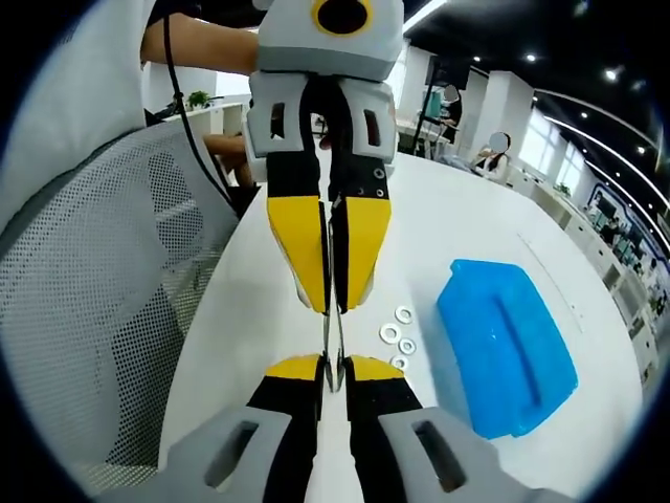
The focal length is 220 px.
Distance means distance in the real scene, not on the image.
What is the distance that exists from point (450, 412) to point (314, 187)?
0.608ft

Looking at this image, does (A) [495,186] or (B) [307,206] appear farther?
(A) [495,186]

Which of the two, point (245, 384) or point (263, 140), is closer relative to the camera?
point (263, 140)

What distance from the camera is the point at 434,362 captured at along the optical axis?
16.2 centimetres

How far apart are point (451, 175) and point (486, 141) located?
391.8cm

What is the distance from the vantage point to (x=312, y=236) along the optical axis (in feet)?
0.274

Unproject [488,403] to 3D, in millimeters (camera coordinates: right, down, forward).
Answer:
(111, 109, 107)

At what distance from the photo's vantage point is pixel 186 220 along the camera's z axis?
0.210 meters

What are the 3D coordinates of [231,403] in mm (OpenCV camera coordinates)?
(-72, 101, 114)

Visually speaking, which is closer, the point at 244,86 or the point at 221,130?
the point at 221,130

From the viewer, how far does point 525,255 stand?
0.334 m

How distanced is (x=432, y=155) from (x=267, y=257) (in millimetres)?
2435

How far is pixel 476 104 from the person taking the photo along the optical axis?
303.8 centimetres

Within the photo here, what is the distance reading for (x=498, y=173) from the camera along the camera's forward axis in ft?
5.635

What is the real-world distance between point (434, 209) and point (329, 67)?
14.10 inches

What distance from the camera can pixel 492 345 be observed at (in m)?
0.122

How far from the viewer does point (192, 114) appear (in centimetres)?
200.2

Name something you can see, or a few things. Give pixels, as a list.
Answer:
- thin metal tweezers (332, 315)
